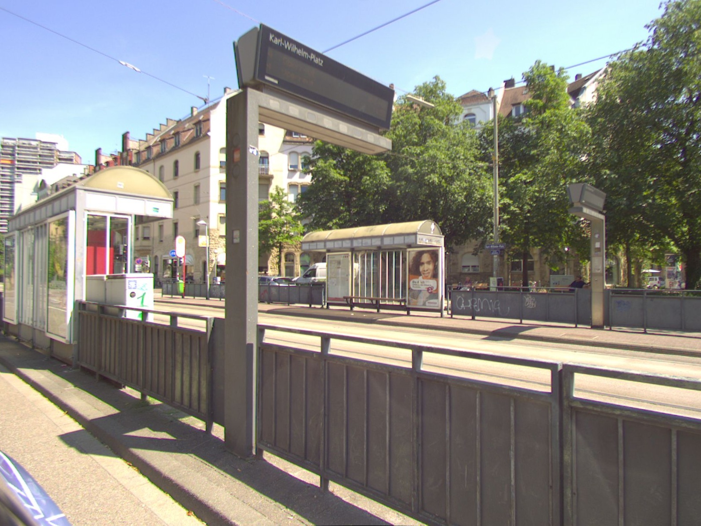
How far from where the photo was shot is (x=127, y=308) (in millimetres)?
5168

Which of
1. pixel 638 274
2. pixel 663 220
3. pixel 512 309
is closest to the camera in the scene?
pixel 512 309

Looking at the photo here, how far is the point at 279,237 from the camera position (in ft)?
135

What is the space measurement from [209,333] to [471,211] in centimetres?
1638

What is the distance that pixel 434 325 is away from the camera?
11.4 meters

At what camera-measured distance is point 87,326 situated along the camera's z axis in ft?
19.4

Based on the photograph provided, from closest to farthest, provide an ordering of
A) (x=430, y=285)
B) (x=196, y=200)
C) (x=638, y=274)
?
(x=430, y=285)
(x=638, y=274)
(x=196, y=200)

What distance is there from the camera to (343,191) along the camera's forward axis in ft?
96.9

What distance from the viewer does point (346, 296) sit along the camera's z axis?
1615 centimetres

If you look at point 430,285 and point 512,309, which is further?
point 430,285

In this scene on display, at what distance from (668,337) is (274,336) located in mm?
8690

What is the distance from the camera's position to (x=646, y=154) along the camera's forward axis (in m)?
18.7

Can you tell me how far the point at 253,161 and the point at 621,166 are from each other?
22.0 meters

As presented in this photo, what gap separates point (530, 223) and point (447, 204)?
540cm

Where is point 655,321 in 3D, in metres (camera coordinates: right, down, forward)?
(6.76, 1.27, 9.45)

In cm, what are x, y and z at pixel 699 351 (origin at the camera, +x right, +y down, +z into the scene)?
(613, 151, 745)

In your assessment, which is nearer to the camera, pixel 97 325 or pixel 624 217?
pixel 97 325

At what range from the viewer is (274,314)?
16037mm

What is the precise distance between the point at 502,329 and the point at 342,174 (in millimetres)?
20811

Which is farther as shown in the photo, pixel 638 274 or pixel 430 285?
pixel 638 274

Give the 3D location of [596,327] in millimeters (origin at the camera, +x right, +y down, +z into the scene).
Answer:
(5951, 1516, 10337)

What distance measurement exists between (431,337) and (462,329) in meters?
0.89

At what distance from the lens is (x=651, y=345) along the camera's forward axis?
25.9ft
